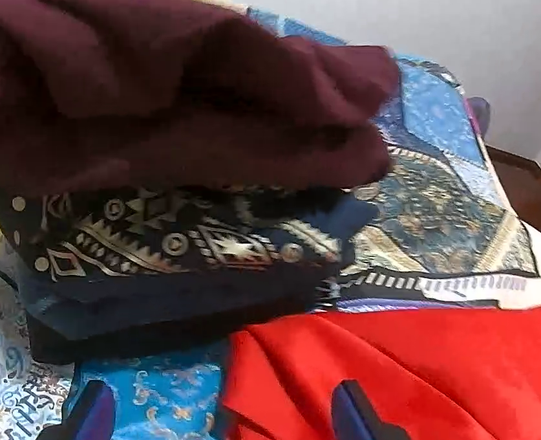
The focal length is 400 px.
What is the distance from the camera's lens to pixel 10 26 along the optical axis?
105 mm

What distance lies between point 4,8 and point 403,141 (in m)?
0.571

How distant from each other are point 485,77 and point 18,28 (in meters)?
1.886

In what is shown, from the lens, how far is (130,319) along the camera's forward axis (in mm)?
246

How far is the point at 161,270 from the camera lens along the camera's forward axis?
207mm

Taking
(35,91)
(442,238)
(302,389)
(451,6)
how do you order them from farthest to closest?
(451,6) > (442,238) > (302,389) > (35,91)

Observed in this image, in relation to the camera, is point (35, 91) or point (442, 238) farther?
point (442, 238)

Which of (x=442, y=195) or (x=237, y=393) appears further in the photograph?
(x=442, y=195)

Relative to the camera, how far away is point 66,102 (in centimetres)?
13.2

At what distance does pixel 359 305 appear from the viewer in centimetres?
32.6

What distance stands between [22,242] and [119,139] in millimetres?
86

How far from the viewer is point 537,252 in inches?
14.64

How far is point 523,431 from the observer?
201 millimetres

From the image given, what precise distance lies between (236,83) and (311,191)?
108 millimetres

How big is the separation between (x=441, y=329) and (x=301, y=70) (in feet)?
0.673

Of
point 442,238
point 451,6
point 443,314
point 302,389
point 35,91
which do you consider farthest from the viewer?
point 451,6

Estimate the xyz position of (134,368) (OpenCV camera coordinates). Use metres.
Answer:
(-0.106, 0.114, 0.282)

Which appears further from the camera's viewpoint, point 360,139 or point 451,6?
point 451,6

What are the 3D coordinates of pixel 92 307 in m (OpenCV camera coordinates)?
(-0.110, 0.052, 0.223)

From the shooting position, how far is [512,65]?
1.495m

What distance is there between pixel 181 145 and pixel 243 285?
0.351 ft

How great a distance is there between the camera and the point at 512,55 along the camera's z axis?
4.779 ft

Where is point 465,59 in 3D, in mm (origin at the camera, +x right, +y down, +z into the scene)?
(839, -713, 1464)
